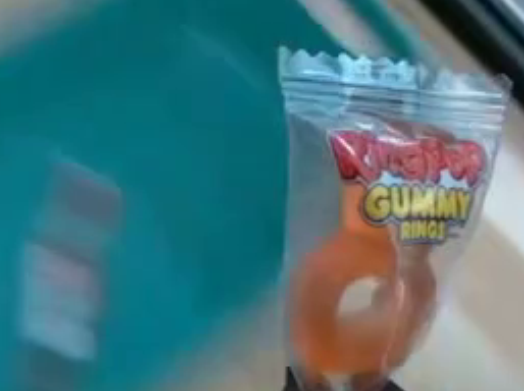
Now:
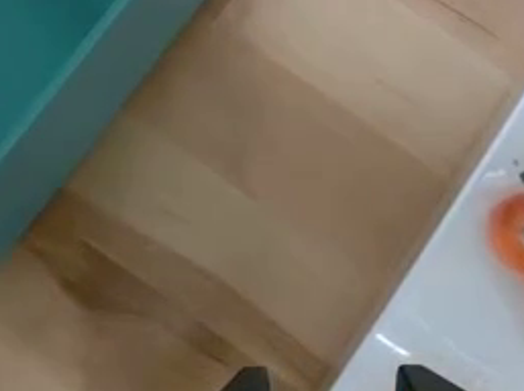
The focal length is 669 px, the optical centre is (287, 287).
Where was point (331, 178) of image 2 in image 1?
out of view
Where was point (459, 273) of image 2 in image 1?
out of view
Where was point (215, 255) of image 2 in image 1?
out of view
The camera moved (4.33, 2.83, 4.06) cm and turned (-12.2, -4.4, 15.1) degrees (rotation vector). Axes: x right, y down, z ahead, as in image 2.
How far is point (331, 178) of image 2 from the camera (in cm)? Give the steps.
Match in image 1: out of view, so can't triangulate
Estimated depth ≈ 22.6 cm
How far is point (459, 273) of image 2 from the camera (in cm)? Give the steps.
Match in image 1: out of view, so can't triangulate
Estimated depth ≈ 21.9 cm
